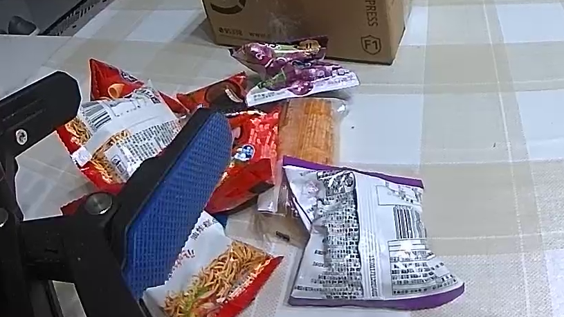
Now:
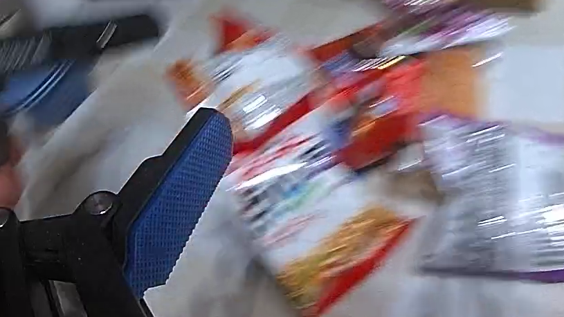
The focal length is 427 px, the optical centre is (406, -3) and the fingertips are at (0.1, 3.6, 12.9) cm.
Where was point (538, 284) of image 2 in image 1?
[396, 312]
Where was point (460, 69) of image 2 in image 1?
[316, 117]
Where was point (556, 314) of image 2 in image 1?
out of view
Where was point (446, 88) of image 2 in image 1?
[302, 135]
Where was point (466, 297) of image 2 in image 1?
out of view
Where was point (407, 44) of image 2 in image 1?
[267, 93]
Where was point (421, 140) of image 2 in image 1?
[279, 183]
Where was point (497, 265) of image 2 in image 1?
[359, 295]
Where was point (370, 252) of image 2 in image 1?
[242, 286]
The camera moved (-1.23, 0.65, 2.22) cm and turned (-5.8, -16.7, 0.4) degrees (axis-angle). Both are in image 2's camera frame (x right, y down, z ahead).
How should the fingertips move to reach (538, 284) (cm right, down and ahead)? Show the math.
Same point in image 1: (396, 312)
Lens distortion: too large to triangulate
Depth by eye ≈ 17.6 cm
Right of the camera ≈ 6.8 cm
Down from the camera ≈ 14.8 cm
Offset = (right, down, depth) − fingertips = (6.8, 14.8, 17.6) − (0.1, 3.6, 12.9) = (6.7, 11.2, 4.7) cm
If I closed now, would that point be between the fingertips? no
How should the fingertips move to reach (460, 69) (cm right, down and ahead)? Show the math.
Same point in image 1: (316, 117)
Lens distortion: too large to triangulate
Depth by eye ≈ 30.0 cm
Right of the camera = (x − centre x) × depth / focal length = (460 − 406) × 30.0 / 427 = 3.8 cm
Down from the camera = (y − centre y) × depth / focal length = (69 − (-3)) × 30.0 / 427 = 5.1 cm
Offset = (right, down, depth) − fingertips = (3.8, 5.1, 30.0) − (0.1, 3.6, 12.9) = (3.7, 1.5, 17.1) cm
If I closed now, would that point be between the fingertips? no
